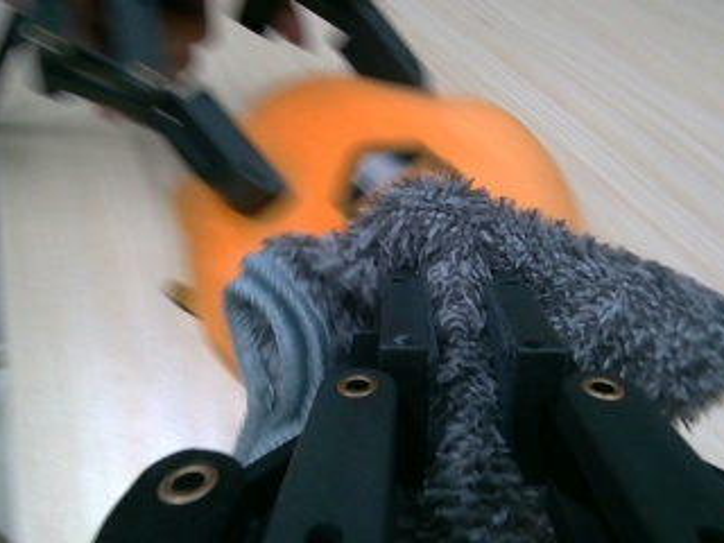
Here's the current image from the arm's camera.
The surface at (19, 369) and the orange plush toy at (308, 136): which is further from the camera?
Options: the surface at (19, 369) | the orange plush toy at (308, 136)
the surface at (19, 369)

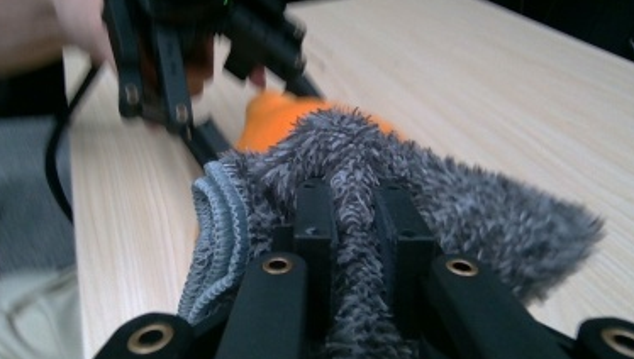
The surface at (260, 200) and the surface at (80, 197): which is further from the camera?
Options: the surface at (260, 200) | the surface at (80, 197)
the surface at (80, 197)

